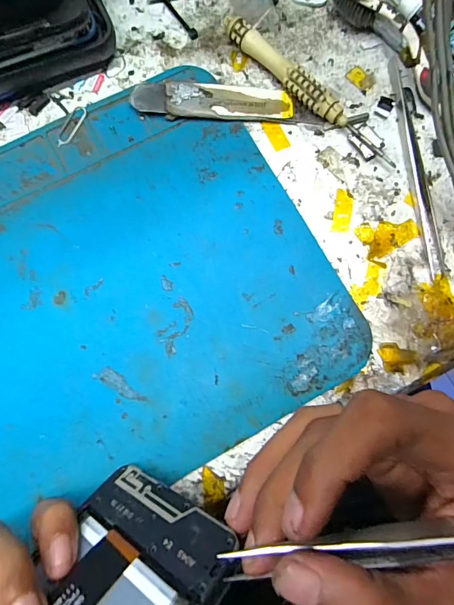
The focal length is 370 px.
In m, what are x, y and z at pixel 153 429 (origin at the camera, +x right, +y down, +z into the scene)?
(-0.035, 0.060, 0.187)

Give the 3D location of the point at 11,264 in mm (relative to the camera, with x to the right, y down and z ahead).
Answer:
(-112, -21, 199)

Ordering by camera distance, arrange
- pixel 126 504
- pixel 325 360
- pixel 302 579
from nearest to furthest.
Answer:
1. pixel 302 579
2. pixel 126 504
3. pixel 325 360

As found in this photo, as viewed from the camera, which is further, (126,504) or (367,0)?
(367,0)

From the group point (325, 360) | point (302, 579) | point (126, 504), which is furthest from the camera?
point (325, 360)

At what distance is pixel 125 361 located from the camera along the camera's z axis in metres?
0.191

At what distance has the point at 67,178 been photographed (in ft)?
0.670

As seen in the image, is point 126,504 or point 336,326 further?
point 336,326

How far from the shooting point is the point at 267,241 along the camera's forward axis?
0.195 meters

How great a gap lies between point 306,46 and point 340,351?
18.3 centimetres

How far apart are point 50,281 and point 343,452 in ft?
0.538

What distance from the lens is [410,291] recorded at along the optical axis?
18.9 cm

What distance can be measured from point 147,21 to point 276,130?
0.108m

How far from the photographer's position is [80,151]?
206 mm

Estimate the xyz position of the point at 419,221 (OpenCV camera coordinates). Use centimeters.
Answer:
(10.6, -4.5, 19.4)

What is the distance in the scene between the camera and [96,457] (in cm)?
18.6

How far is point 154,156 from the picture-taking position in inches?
8.06

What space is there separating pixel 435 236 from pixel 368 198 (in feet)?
0.136

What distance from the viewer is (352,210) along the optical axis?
19.8cm

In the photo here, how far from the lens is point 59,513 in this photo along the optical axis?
15.1cm

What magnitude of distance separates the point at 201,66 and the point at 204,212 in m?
0.093

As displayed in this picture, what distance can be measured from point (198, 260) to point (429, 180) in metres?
0.137
